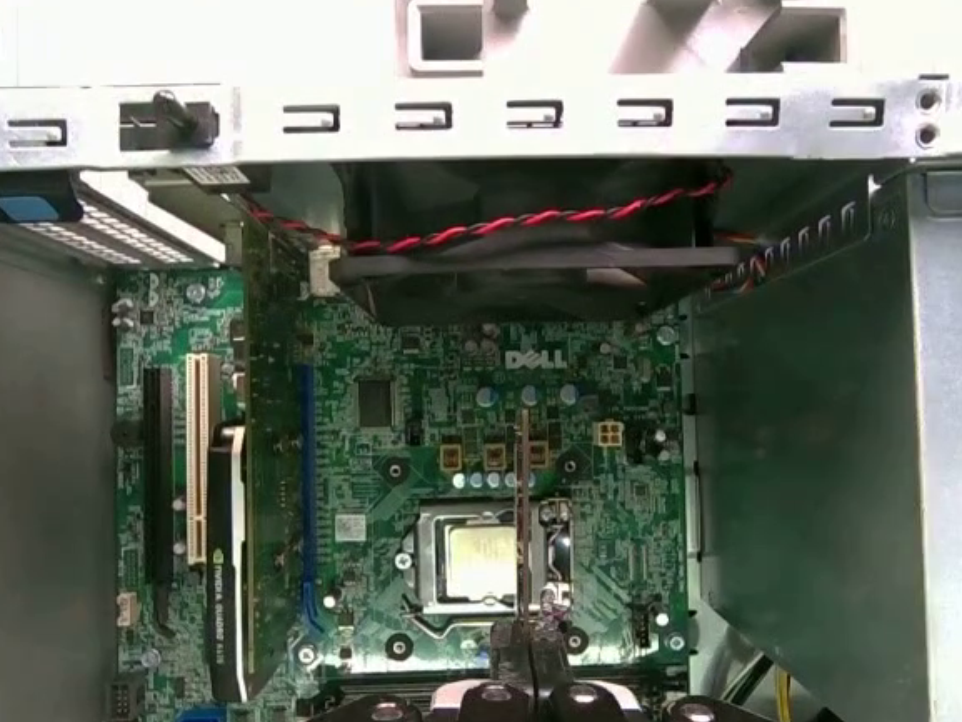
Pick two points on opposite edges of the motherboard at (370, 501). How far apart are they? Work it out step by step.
Real span ≈ 24.3 cm
Endpoints: (117, 501), (682, 501)
Span in the image = 682 − 117 = 565 px
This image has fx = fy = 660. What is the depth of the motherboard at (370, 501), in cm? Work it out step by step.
Depth = focal length × real span ÷ span in the image = 660 × 24.3 ÷ 565 = 28.4 cm
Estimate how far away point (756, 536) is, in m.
0.235
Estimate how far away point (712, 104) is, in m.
0.131
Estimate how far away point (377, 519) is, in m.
0.283
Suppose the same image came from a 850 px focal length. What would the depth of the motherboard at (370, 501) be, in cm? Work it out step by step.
Depth = focal length × real span ÷ span in the image = 850 × 24.3 ÷ 565 = 36.6 cm
